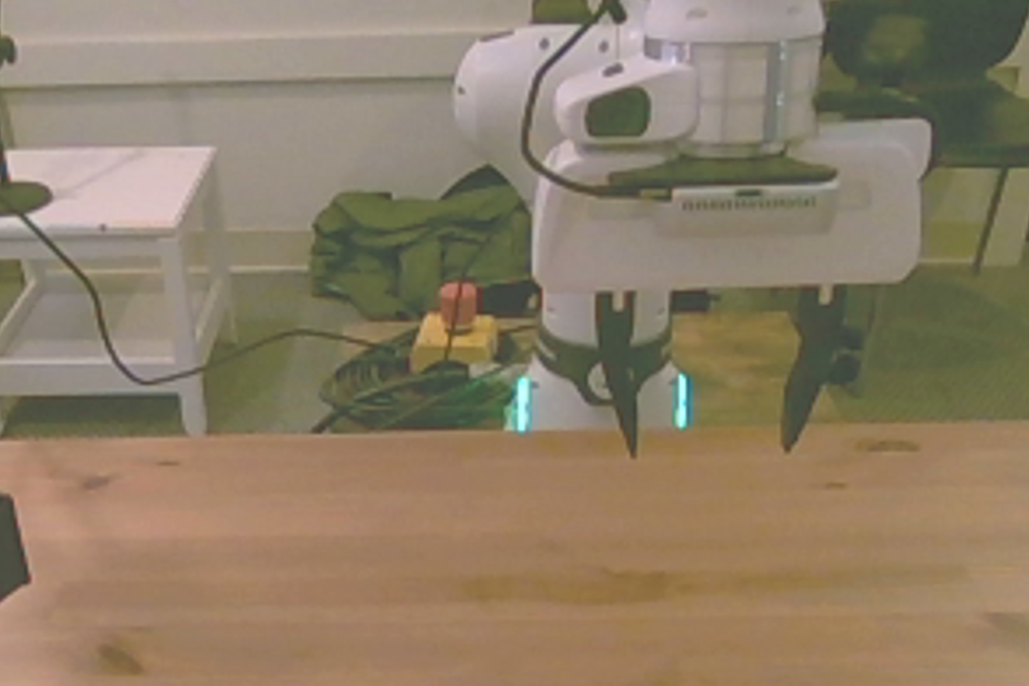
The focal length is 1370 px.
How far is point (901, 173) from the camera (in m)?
0.680
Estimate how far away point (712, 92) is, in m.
0.644
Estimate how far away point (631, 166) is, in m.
0.674
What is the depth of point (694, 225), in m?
0.696
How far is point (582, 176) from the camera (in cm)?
68.1
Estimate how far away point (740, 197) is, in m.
0.691
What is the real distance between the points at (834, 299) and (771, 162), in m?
0.087
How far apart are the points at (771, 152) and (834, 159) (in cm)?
3.4
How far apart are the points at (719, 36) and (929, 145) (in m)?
0.134
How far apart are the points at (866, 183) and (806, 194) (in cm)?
2.9
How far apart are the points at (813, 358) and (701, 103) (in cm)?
15.9
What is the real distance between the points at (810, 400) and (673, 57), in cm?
20.2
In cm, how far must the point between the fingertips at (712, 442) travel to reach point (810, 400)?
5.8
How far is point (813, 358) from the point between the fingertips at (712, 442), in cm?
7.2
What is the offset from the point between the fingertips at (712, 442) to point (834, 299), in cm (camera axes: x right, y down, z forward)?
5.2, -7.1, -5.2
